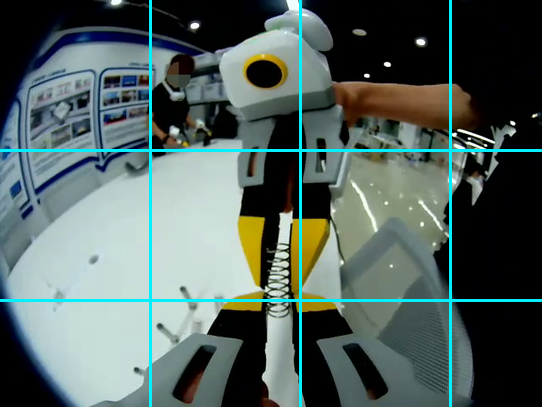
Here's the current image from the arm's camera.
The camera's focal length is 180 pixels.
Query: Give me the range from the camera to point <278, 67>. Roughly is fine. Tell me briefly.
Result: Approximately 8 centimeters.
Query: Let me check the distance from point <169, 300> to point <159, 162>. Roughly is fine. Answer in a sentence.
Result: I get 106 centimeters.
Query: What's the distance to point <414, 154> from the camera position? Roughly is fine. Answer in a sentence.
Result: That's 455 centimeters.
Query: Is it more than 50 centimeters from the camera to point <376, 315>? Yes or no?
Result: no
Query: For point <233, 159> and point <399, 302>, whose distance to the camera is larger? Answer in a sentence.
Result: That would be point <233, 159>.
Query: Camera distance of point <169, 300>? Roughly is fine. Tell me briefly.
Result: 26 centimeters or so.
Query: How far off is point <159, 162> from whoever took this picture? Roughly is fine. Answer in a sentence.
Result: It's about 101 centimeters away.
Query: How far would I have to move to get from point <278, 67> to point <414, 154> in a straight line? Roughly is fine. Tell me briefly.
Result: Around 677 centimeters.
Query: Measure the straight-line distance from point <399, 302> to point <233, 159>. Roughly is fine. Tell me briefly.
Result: Around 103 centimeters, point to point.
